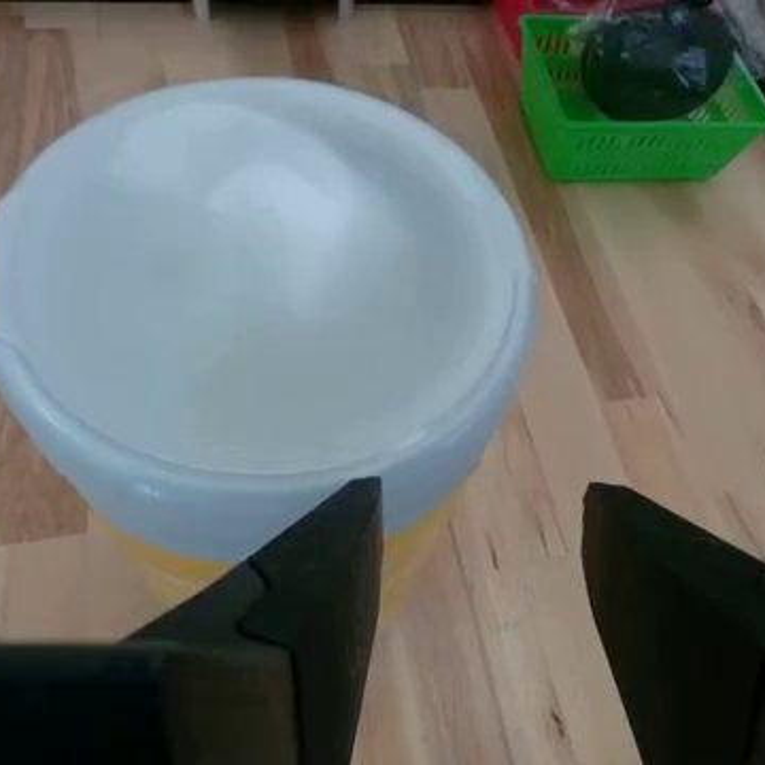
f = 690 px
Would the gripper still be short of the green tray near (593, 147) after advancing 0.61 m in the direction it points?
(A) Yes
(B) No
(B)
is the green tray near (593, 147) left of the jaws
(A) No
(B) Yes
(A)
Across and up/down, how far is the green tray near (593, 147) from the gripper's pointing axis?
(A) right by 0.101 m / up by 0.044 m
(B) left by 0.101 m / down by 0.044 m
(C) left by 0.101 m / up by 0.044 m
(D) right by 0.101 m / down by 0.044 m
(A)
